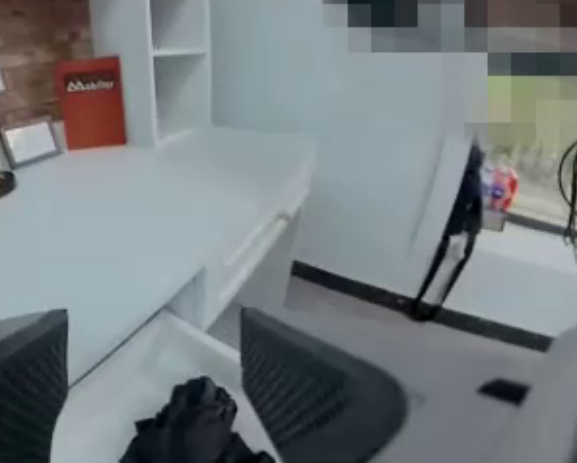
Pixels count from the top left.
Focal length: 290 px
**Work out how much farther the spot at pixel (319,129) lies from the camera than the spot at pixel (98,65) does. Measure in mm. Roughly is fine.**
616 mm

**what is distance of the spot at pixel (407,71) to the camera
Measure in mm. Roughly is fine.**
989 mm

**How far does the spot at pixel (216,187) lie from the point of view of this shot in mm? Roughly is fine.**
551 mm

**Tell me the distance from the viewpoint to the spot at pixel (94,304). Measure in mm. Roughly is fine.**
268 mm

